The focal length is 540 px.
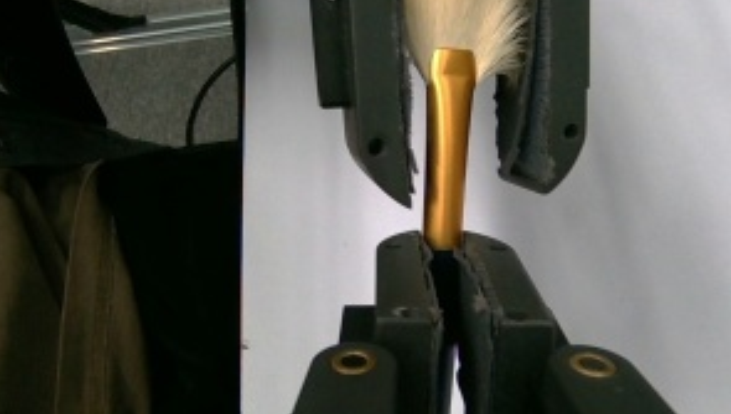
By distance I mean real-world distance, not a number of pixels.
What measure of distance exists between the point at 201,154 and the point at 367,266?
0.738ft

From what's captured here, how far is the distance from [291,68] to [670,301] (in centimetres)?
20.2

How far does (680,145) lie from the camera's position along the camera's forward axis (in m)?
0.232

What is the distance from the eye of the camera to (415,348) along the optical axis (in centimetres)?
7.2

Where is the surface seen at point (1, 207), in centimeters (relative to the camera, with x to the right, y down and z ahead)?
(-19.5, 0.0, 29.4)

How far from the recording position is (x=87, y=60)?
1111mm

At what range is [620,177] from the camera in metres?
0.227

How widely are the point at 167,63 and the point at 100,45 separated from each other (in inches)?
6.29

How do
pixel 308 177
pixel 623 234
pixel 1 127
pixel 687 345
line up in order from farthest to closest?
pixel 1 127 → pixel 308 177 → pixel 623 234 → pixel 687 345

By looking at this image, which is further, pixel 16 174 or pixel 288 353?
pixel 16 174

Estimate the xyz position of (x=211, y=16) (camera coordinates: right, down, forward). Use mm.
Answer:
(-309, -384, 1118)

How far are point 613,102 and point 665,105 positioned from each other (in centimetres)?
2.3

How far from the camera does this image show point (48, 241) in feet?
1.013

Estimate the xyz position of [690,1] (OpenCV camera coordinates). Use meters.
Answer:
(0.163, -0.103, 0.269)

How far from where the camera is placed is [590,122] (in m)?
0.242

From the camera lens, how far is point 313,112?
10.33 inches

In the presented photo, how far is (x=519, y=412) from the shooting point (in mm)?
69

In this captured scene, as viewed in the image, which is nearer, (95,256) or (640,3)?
(640,3)

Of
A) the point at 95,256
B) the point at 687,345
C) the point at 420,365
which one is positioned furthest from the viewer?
the point at 95,256

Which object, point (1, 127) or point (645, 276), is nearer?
point (645, 276)

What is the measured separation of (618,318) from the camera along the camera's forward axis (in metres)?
0.199

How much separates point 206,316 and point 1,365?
0.103m

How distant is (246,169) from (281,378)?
0.097 meters
